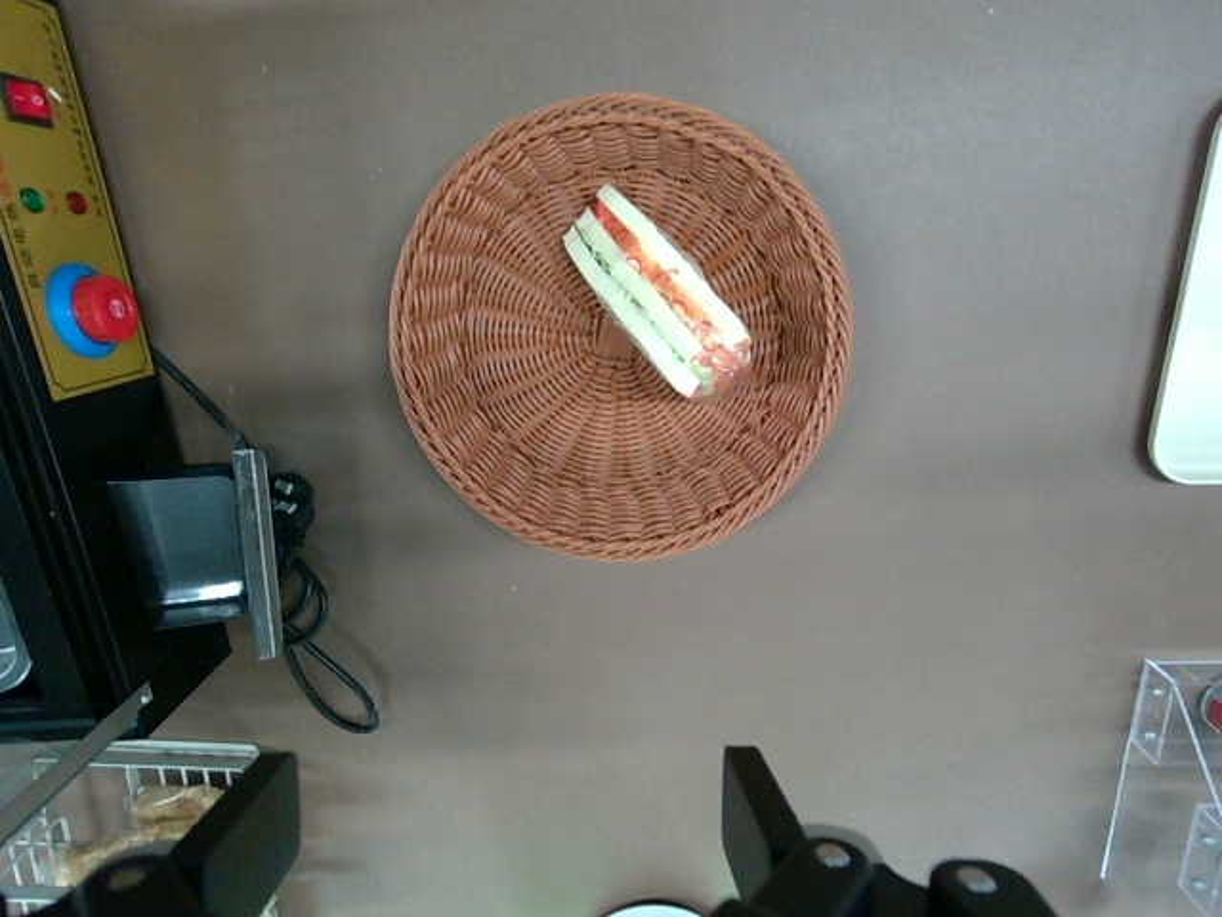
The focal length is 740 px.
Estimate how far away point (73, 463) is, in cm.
44.5
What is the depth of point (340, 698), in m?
0.620
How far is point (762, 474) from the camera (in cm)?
49.9
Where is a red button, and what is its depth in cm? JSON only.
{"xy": [83, 291], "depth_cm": 44.8}
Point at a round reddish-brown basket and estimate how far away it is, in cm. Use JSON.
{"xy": [497, 383], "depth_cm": 52.0}
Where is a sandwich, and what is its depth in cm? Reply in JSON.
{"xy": [655, 293], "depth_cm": 42.0}
